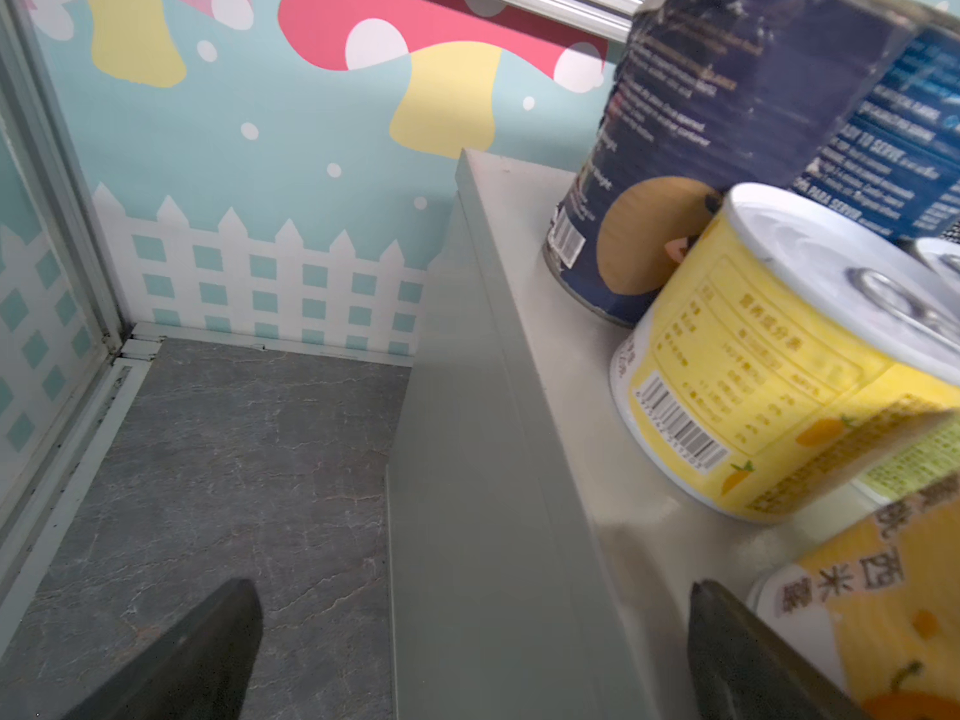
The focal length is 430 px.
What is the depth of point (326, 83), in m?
0.403
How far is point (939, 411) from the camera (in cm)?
9.1
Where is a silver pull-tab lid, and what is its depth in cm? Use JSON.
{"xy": [881, 290], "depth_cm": 11.0}
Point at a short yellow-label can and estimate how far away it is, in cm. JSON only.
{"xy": [804, 349], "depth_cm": 9.2}
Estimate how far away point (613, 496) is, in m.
0.120
